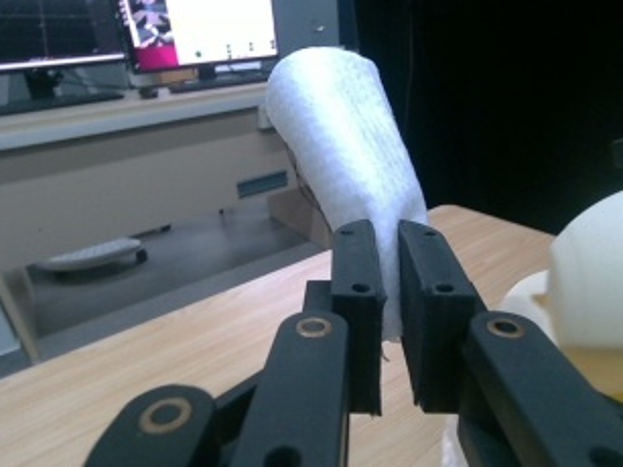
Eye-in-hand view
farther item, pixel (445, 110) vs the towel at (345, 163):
Pixel (445, 110).
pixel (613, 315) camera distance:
16.2 cm.
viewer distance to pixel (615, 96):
106.4 cm.
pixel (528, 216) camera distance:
141.7 cm.
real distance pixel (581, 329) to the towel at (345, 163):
13.2 cm.
